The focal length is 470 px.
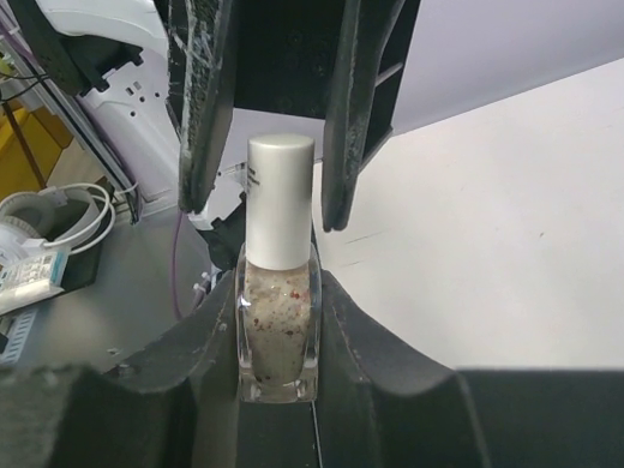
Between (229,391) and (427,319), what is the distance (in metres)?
0.468

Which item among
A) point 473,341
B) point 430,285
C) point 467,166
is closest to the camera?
point 473,341

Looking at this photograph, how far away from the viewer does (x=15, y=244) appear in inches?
30.29

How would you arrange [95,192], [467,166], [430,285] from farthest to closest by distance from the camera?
[95,192], [467,166], [430,285]

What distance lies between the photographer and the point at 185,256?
754 mm

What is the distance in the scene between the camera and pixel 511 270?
21.78 inches

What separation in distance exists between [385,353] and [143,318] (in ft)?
2.172

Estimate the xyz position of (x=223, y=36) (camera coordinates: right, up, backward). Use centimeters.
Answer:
(-2.0, 4.5, -10.4)

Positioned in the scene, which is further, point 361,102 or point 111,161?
point 111,161

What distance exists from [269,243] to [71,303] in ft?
2.541

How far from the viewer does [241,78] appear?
16.5cm

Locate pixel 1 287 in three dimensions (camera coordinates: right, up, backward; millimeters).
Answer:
(-522, -90, -755)

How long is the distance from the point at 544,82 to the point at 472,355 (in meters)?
0.546

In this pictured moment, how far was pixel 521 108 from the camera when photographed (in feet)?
2.460

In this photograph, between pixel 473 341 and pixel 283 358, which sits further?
pixel 473 341

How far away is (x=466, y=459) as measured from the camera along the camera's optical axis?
0.108 ft

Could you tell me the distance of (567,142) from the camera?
668 mm

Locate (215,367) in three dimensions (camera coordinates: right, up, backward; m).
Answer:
(-0.017, -0.023, -0.082)

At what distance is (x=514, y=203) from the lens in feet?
2.040

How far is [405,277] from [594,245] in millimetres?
213

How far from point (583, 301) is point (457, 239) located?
0.158 metres

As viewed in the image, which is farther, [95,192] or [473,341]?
[95,192]

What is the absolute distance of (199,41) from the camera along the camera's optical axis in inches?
4.05
